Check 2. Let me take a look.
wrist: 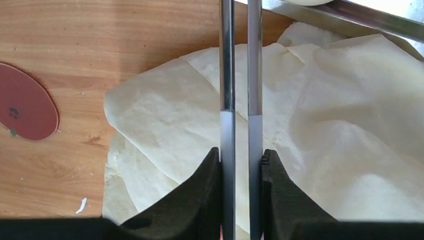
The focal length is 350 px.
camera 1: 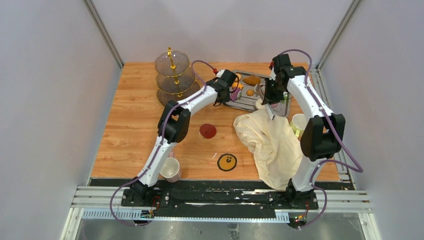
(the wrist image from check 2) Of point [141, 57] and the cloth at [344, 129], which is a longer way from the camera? Point [141, 57]
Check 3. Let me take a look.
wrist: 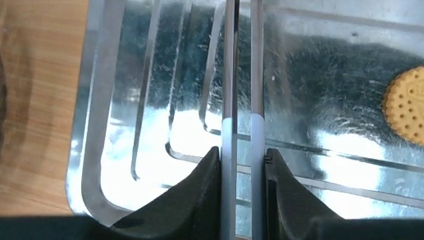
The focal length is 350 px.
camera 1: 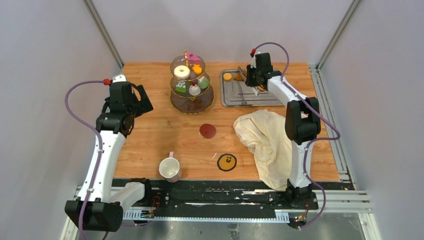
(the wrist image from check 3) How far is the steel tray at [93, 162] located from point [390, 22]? 8.7 inches
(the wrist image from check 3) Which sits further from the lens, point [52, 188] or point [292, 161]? Point [52, 188]
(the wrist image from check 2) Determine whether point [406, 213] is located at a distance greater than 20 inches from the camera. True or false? False
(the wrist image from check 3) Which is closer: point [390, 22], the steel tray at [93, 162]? Point [390, 22]
